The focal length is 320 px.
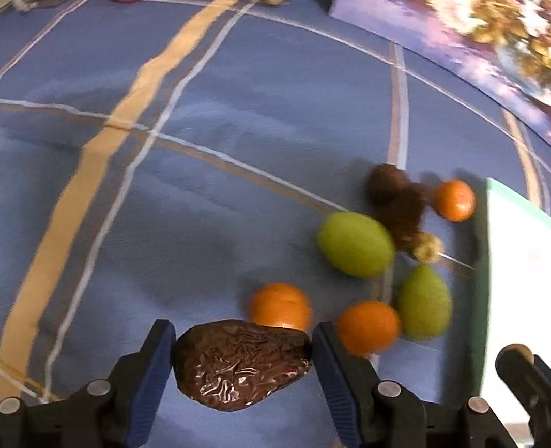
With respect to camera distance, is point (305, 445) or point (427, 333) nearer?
point (305, 445)

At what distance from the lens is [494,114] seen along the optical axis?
35.3 cm

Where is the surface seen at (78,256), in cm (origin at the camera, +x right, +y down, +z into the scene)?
(-12.9, 2.1, 18.0)

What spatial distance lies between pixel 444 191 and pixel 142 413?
0.261 metres

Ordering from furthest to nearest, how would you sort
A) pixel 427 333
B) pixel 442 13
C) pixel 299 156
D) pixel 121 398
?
pixel 442 13 > pixel 299 156 > pixel 427 333 > pixel 121 398

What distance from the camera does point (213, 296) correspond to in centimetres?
18.9

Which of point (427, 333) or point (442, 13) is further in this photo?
point (442, 13)

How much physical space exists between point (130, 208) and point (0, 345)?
138mm

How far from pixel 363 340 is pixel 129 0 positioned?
17.67 inches

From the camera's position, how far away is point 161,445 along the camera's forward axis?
0.144 metres

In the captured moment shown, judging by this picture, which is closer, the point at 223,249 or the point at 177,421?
the point at 177,421

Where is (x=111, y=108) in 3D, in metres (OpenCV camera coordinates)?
(-0.136, -0.101, 0.231)

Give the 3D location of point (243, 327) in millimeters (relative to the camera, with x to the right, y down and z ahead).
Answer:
(-11, 37, 108)

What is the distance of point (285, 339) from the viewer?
108mm

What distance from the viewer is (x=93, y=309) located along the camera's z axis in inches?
6.67

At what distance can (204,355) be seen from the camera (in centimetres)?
9.7

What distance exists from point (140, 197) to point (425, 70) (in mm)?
374

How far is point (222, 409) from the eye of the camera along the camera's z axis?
96 millimetres

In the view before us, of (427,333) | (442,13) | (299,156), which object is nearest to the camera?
(427,333)

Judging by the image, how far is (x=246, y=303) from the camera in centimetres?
19.2

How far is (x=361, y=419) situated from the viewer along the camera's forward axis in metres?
0.064

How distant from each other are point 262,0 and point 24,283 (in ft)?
1.347

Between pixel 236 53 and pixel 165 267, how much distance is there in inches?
8.78
